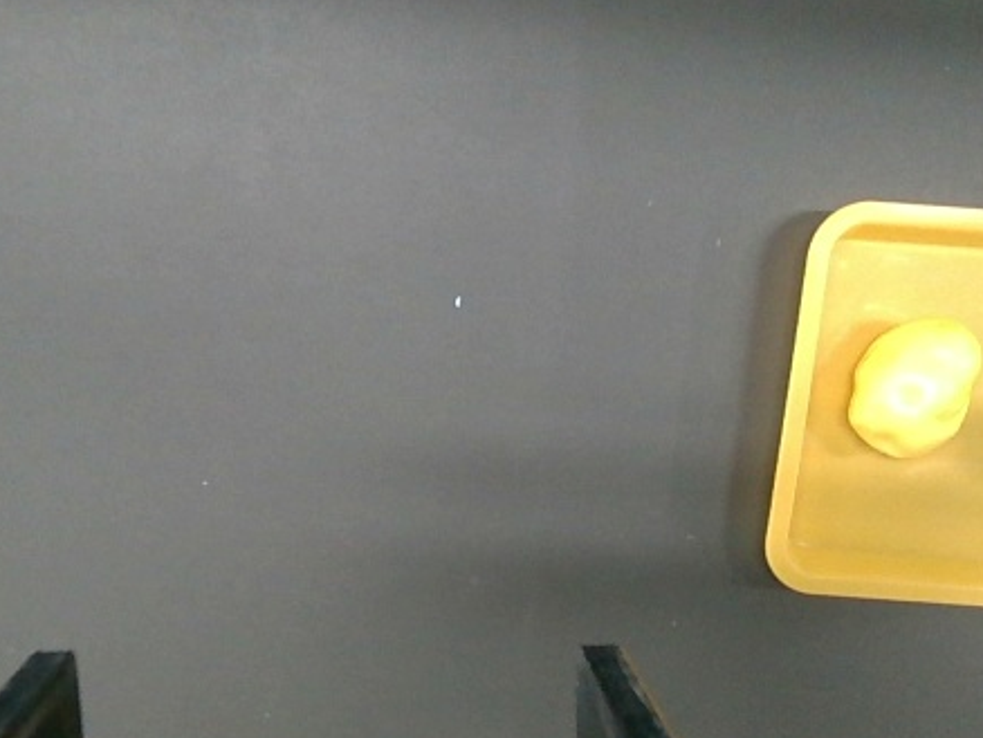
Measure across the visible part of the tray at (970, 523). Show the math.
Actual span ≈ 26.4 cm
Edge pixels: (929, 599), (957, 210)
Apparent span = sqrt((957 - 929)^2 + (599 - 210)^2) = 390 px
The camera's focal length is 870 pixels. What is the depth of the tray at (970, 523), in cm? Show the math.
Distance from the camera = focal length * actual span / apparent span = 870 * 26.4 / 390 = 58.9 cm
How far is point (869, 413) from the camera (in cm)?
56.3
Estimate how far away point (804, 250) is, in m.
0.582
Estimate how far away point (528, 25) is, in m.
0.563
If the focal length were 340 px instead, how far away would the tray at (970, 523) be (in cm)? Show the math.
Distance from the camera = focal length * actual span / apparent span = 340 * 26.4 / 390 = 23.0 cm
